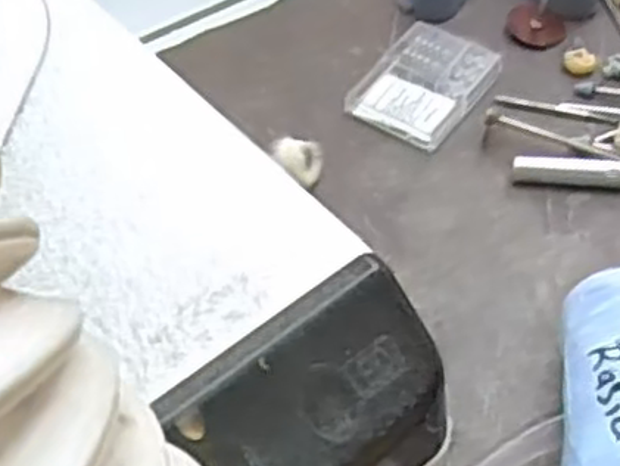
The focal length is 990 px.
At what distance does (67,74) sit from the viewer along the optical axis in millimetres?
238

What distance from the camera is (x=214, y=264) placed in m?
0.198

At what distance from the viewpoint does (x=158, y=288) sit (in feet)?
0.640

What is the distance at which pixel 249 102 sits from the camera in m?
0.322

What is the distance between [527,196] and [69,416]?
0.752 ft

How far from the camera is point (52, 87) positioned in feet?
0.770

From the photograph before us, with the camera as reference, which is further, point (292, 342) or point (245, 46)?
point (245, 46)

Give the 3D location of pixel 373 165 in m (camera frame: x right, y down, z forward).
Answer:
(0.019, -0.020, 0.302)

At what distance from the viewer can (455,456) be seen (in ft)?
0.796

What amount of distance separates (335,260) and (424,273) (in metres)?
0.087

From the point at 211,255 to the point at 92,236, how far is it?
0.083 feet

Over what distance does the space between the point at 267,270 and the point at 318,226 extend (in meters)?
0.016

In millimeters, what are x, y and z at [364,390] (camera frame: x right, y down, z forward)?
(11, 30, 191)

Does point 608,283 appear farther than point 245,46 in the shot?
No

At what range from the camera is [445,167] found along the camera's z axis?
300mm

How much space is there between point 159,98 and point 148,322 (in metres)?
0.065

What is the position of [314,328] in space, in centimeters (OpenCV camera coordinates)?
(0.1, 1.8, 18.9)

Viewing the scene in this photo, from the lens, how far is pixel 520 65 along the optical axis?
1.069ft

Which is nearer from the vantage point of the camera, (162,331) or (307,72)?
(162,331)

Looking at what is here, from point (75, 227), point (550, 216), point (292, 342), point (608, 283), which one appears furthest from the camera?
point (550, 216)

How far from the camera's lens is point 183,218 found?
206mm

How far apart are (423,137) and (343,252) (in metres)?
0.115

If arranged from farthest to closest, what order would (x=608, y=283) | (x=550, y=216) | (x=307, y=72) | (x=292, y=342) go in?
(x=307, y=72) → (x=550, y=216) → (x=608, y=283) → (x=292, y=342)
